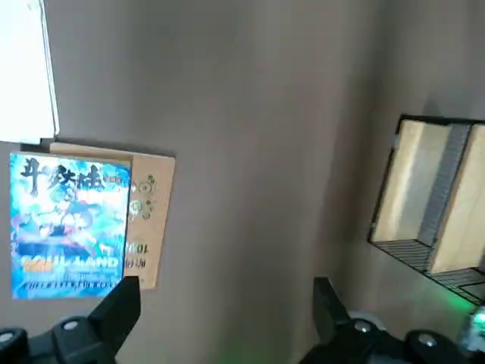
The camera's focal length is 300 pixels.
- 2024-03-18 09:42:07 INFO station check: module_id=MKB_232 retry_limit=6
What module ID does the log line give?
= The log line gives the module ID as MKB_232.
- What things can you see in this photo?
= There are a blue illustrated book, a tan book, a white object at the top left, a black wire rack holding wooden pieces, and black gripper parts on a grey surface.
- What's the approach-axis offset to the tan book near column 148, row 220 from the fingertips, in centimetres? Just the number.
= 31.4
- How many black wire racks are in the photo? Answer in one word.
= One
- What's the left-right separation from the fingertips to the tan book near column 148, row 220, in centimetres? Just the number. Count right as positive.
= -15.2
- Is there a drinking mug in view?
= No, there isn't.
